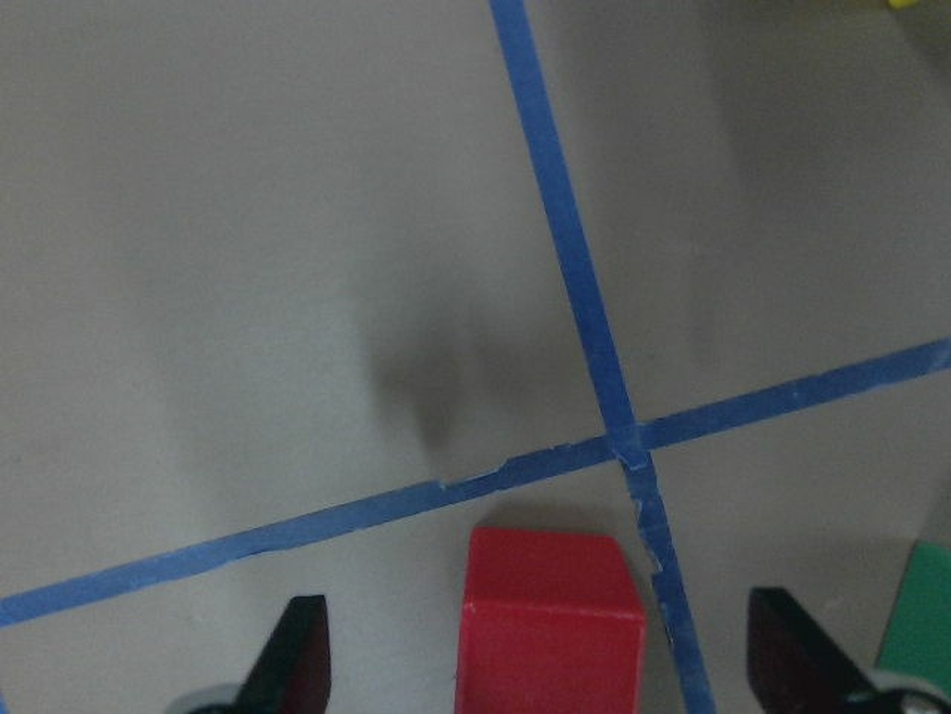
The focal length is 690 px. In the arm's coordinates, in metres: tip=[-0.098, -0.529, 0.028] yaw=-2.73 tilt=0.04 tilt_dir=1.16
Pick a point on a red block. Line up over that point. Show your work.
Red block: pixel (553, 610)
Spot straight below the gripper: (531, 592)
Gap right in the image ≈ 0.005 m
Gap up in the image ≈ -0.002 m
Image right, in the arm's axes = (cos(yaw), sin(yaw)) = (cos(-2.73), sin(-2.73)) = (-0.916, -0.400)
Image up, in the arm's axes = (-sin(yaw), cos(yaw)) = (0.400, -0.916)
Move = gap right · image right + gap up · image up = 0.005 · (-0.916, -0.400) + (-0.002) · (0.400, -0.916) = (-0.005, 0.000) m
Target = tip + move = (-0.098, -0.529) + (-0.005, 0.000) = (-0.103, -0.529) m
Distance to move = √((-0.005)² + 0.000²) = 0.005 m
Lined up already (within 0.02 m)? 0.005 < 0.02, so yes
